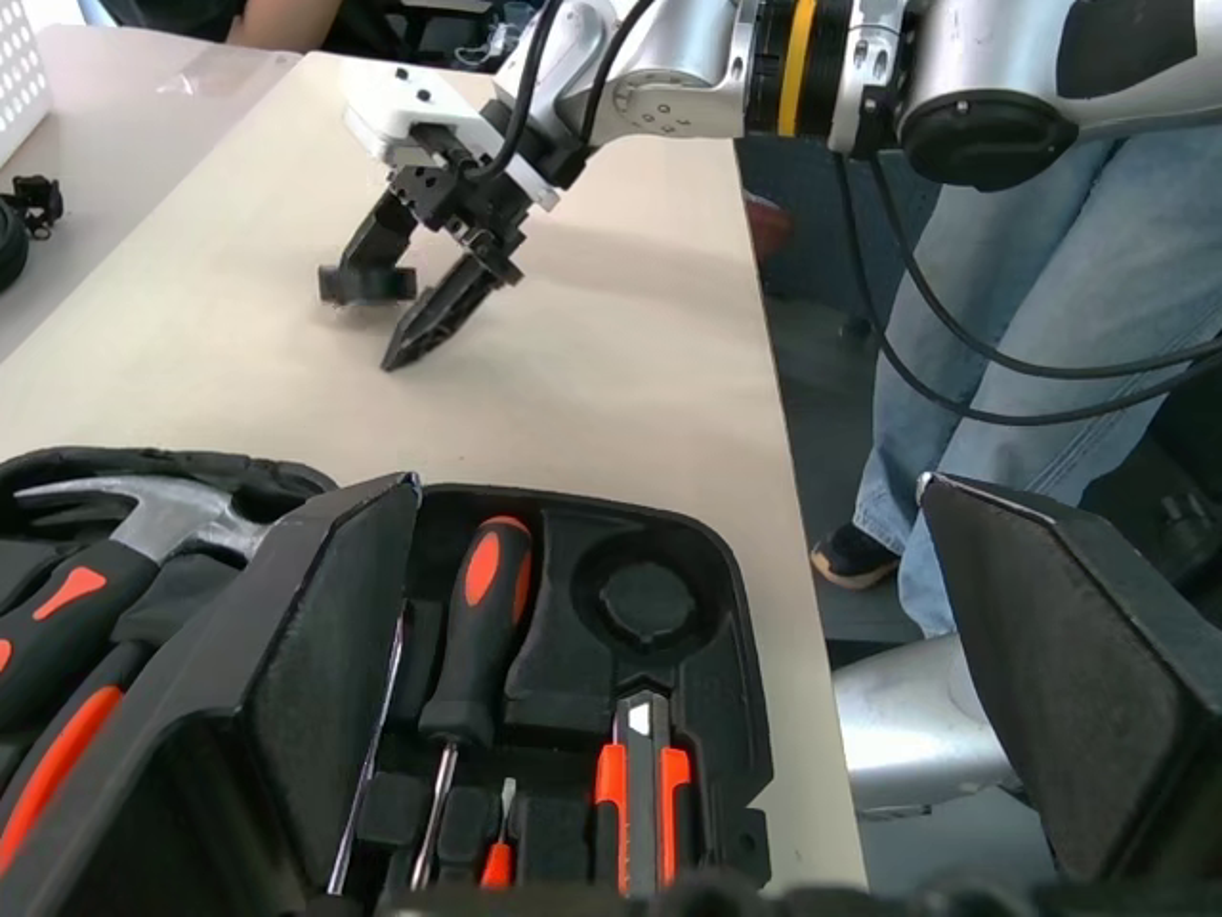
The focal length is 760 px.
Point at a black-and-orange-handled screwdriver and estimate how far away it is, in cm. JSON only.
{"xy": [642, 784], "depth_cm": 22.8}
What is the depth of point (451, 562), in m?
0.288
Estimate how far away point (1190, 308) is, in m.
0.633
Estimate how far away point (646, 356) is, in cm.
41.7
